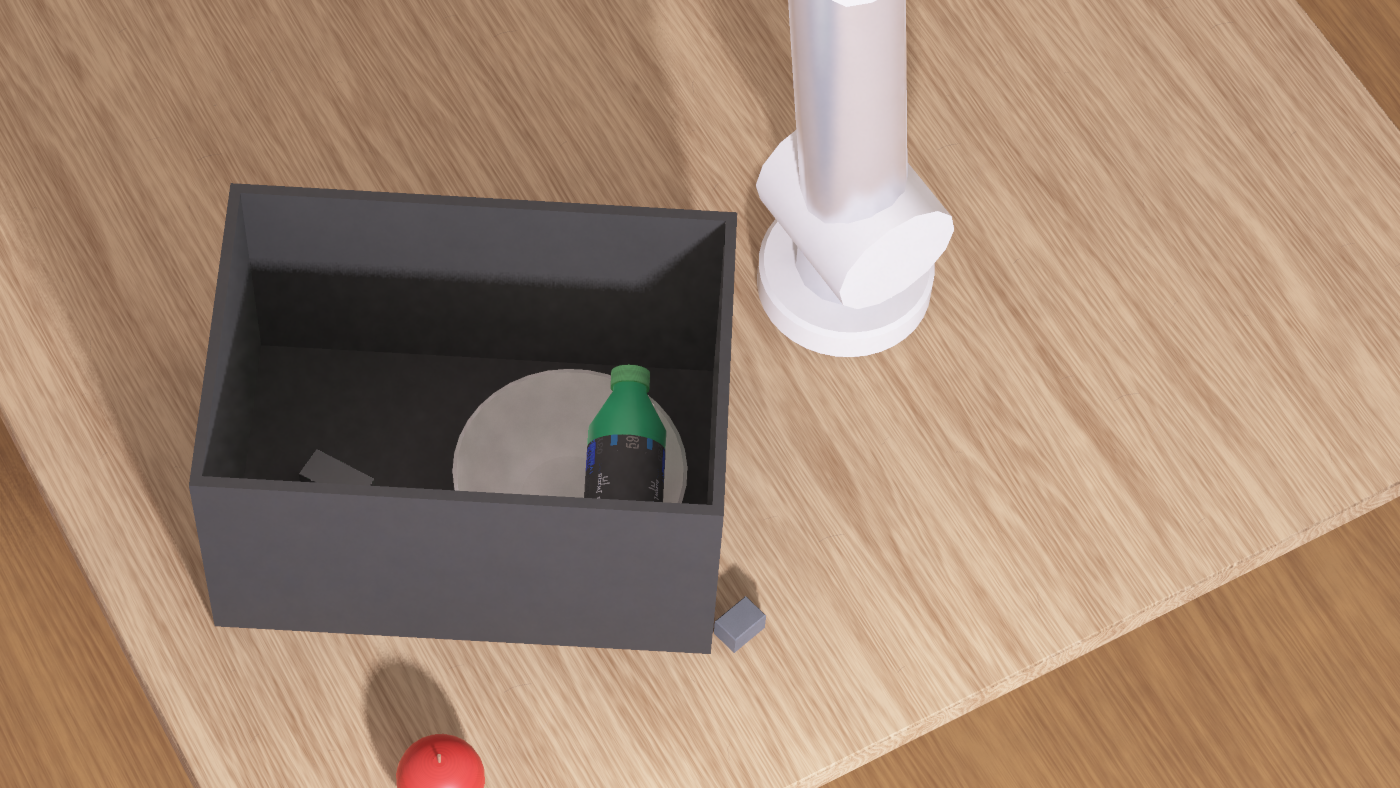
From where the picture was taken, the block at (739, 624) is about 8 ft away.
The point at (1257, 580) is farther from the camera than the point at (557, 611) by 3 ft.
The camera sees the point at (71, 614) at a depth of 11 ft.
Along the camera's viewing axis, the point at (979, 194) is 9 ft out.
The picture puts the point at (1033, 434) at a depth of 9 ft.
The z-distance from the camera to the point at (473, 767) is 8 ft.
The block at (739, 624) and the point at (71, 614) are 3 ft apart.
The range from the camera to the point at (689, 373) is 9 ft.
